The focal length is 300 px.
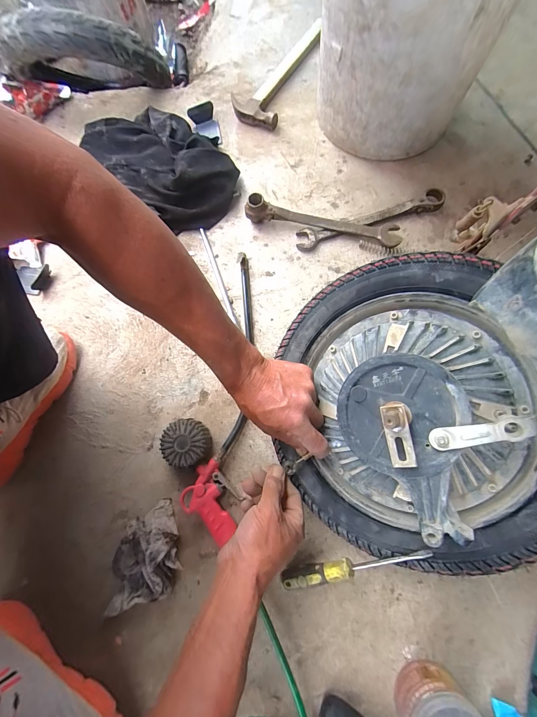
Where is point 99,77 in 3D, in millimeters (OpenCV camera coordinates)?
(-482, -803, 857)

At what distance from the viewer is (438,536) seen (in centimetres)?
28.0

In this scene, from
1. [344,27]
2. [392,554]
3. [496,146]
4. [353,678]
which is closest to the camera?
[392,554]

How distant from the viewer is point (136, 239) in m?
0.24

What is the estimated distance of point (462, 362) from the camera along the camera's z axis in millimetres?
306

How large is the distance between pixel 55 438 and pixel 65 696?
331 millimetres

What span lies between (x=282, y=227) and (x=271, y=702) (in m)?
0.70

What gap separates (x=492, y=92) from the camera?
65.4 cm

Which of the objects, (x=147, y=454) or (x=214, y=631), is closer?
(x=214, y=631)

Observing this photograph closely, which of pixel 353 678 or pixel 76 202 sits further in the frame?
pixel 353 678

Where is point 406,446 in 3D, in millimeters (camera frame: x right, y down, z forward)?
(130, 82, 282)

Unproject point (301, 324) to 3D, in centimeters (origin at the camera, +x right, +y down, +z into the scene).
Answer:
(4.5, -4.7, 40.9)

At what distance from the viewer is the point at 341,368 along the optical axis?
14.51 inches

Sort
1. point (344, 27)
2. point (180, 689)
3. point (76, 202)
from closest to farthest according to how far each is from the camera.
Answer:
1. point (76, 202)
2. point (180, 689)
3. point (344, 27)

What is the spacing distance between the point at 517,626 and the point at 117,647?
53.4 centimetres

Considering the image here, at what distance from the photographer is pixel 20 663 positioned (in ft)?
1.17

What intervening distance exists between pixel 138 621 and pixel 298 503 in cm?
29.1

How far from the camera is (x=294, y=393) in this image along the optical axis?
33.7cm

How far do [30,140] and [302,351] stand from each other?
0.32 metres

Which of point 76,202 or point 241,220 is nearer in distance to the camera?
point 76,202

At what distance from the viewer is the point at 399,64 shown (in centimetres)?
44.3

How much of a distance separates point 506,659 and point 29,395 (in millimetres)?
762

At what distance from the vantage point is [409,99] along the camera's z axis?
488 mm
